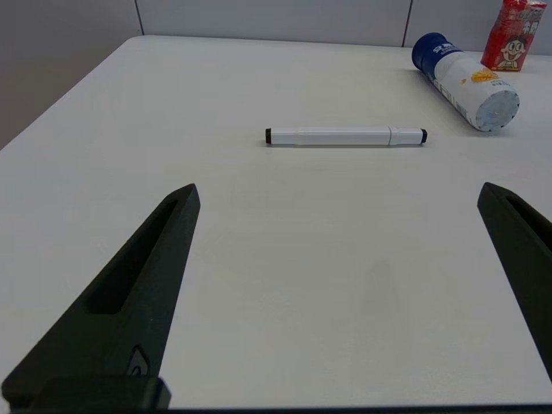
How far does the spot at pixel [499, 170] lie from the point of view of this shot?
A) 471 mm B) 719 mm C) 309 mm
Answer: C
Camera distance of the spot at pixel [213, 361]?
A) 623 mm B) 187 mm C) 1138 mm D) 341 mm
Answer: B
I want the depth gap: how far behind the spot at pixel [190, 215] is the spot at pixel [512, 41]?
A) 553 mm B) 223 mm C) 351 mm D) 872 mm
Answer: C
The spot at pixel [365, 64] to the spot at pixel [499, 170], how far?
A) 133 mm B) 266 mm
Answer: B
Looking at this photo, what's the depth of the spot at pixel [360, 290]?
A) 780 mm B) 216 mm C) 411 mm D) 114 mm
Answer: B
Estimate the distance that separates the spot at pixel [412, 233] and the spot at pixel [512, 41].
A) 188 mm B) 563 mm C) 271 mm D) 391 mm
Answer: D
